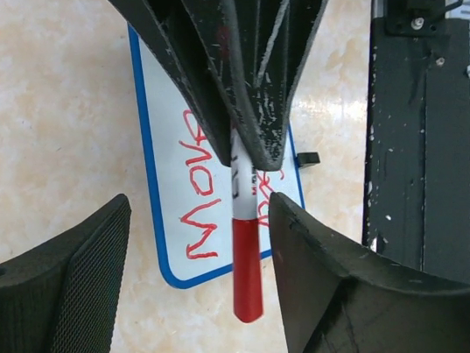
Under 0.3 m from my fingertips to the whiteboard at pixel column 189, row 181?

yes

